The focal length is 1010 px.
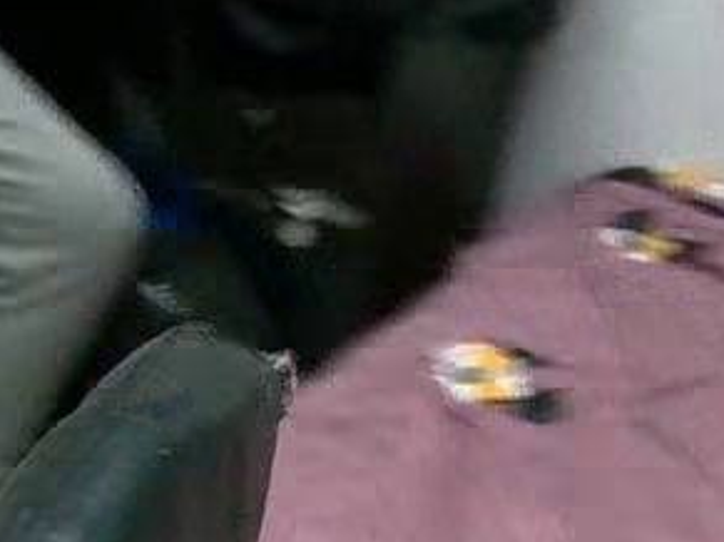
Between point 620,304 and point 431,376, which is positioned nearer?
point 431,376

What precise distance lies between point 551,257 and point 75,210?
1.602 ft

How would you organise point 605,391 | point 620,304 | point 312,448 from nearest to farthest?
point 312,448 → point 605,391 → point 620,304

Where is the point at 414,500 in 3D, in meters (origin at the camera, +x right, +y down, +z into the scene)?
(0.037, 0.163, 0.715)

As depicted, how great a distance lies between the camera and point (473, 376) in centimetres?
88.5

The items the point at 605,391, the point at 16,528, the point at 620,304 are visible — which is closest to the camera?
the point at 16,528

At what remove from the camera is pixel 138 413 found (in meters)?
0.078

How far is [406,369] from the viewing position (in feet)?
2.895

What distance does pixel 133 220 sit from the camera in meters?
1.061

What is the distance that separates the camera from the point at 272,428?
100 millimetres

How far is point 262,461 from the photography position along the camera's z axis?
0.095 meters

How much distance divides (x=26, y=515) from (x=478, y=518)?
66.4 cm

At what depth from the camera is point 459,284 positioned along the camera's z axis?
3.432 feet

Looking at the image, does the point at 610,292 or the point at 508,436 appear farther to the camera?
the point at 610,292

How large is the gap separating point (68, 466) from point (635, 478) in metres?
0.755

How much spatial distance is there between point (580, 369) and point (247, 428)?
0.854 meters

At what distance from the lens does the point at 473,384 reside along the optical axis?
873 mm

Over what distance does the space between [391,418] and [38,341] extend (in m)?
0.427

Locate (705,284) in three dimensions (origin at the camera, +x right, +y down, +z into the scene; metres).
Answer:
(0.390, 0.014, 1.113)

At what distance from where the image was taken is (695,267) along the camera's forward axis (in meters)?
1.148

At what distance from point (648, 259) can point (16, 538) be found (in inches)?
44.95

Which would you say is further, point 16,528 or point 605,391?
point 605,391

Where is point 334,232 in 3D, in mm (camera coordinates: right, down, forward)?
(-29, -44, 1225)
